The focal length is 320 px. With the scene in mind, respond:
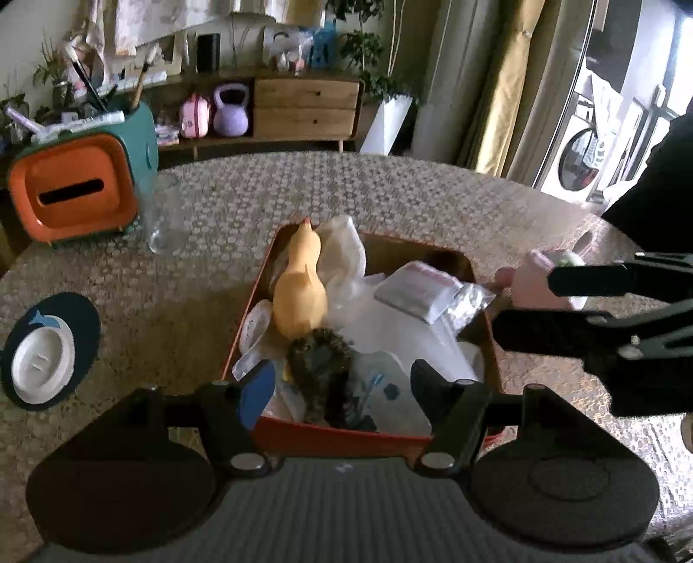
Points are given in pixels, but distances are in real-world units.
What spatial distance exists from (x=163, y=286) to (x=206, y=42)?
5.167 ft

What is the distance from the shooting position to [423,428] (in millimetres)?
180

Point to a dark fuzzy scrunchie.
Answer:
(321, 355)

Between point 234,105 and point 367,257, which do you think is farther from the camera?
point 234,105

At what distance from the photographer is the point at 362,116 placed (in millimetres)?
1519

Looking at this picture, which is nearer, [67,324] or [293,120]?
[67,324]

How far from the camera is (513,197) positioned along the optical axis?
57.0 cm

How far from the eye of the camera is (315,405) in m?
0.202

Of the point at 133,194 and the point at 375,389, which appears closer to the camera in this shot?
the point at 375,389

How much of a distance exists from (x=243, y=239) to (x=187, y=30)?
1.584 meters

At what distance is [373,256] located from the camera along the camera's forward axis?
1.013 ft

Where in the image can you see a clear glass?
(165, 217)

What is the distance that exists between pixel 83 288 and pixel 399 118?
1.694 m

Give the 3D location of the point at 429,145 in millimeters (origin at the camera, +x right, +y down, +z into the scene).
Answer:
(486, -814, 1667)

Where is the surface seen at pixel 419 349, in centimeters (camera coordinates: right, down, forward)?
(4.8, 3.8, 20.0)

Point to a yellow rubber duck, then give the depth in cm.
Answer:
(301, 295), 22.7 cm

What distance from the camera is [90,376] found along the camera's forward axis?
21.2cm

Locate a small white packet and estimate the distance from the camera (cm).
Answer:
(416, 288), 22.4 cm

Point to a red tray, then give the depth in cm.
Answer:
(373, 438), 16.6 cm

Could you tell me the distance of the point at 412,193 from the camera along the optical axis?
0.500 metres

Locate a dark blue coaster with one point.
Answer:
[43,355]

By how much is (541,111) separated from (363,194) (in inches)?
58.66

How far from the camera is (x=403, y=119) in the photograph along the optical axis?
1599 mm
